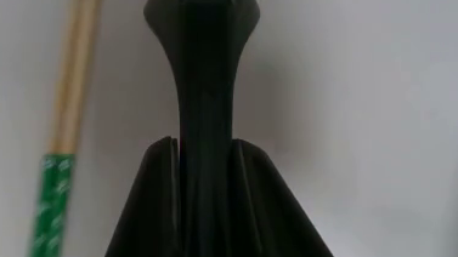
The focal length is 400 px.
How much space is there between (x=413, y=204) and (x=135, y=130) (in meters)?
0.155

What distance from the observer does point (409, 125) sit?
225mm

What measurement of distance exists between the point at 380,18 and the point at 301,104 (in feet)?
0.193

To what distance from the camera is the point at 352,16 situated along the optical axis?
220 mm

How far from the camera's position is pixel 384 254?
22.1 cm

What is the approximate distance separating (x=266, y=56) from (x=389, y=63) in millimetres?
65

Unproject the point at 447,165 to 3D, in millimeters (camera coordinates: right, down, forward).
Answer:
(116, 21, 226)

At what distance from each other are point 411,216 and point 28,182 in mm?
208

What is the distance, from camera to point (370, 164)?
0.223m

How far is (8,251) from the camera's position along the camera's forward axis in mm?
199

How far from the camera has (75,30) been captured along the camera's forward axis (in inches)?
7.89

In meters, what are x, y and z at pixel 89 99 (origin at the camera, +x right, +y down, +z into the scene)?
(-0.074, -0.015, 0.203)

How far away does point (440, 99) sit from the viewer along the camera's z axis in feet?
0.743

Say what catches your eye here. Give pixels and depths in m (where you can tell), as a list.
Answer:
- black spoon (199,18)
- chopsticks (66,128): 0.200 m

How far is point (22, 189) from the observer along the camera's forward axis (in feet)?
0.656
